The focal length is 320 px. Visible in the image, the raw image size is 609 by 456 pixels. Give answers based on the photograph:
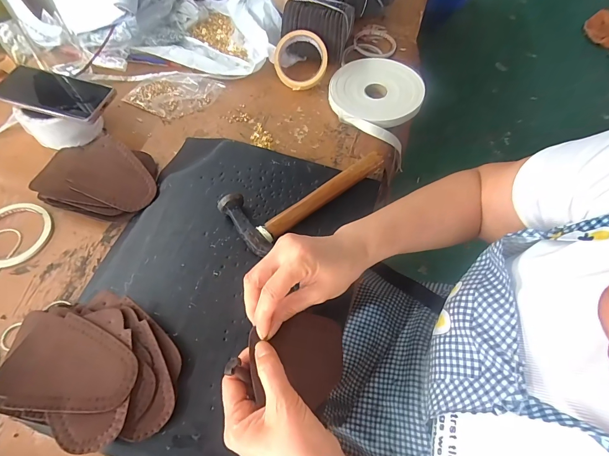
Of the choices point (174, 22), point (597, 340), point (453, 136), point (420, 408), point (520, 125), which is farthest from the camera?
point (520, 125)

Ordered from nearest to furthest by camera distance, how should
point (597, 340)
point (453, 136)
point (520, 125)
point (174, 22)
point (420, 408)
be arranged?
point (597, 340) → point (420, 408) → point (174, 22) → point (453, 136) → point (520, 125)

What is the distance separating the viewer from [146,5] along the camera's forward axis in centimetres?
57.5

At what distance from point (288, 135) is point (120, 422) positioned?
438 mm

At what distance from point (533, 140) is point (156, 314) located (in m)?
1.766

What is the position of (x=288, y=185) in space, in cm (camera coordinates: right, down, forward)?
(-2.3, -6.2, 46.9)

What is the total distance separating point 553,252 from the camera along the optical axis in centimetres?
26.0

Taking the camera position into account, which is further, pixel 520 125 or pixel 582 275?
pixel 520 125

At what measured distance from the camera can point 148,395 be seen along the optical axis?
32.4 cm

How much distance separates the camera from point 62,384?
12.34 inches

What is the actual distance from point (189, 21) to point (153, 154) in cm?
32.0

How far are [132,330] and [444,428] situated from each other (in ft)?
1.032

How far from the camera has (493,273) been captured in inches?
11.76

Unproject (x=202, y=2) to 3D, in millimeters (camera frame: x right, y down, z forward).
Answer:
(-208, -460, 657)

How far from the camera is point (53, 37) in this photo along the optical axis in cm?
50.9

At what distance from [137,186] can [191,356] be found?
0.245m

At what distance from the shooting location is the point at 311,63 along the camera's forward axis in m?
0.616

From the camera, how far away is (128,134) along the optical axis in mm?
534

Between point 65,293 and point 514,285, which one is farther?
point 65,293

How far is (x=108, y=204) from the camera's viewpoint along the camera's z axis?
0.434 metres

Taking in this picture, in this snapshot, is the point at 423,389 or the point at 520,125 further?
the point at 520,125

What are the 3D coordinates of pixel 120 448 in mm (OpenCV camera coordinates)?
(-180, 216, 315)

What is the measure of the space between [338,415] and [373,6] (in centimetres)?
78.4
